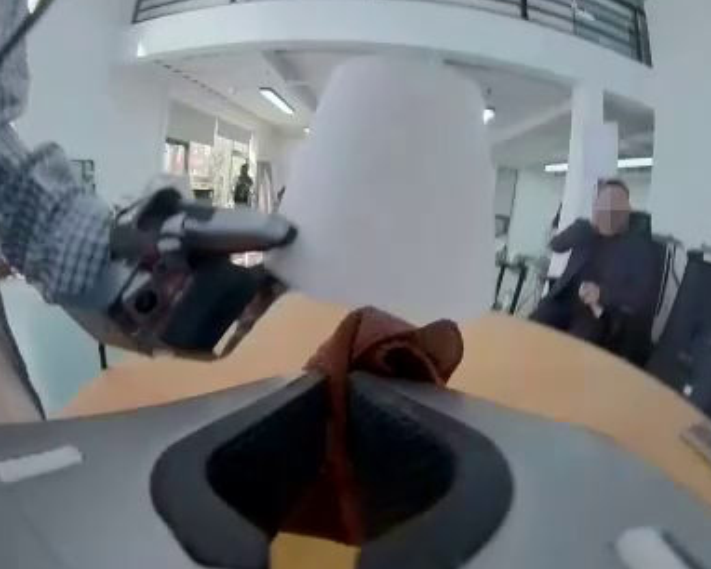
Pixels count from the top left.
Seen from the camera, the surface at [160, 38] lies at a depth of 1.87 meters.
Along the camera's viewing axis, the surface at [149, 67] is 2.44 meters out.
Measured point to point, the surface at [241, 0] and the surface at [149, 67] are 1.65 meters apart.
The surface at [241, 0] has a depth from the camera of 1.84 meters.
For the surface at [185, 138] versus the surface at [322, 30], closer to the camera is the surface at [322, 30].
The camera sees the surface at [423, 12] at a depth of 1.68 meters.
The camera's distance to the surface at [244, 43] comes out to 1.91 meters.
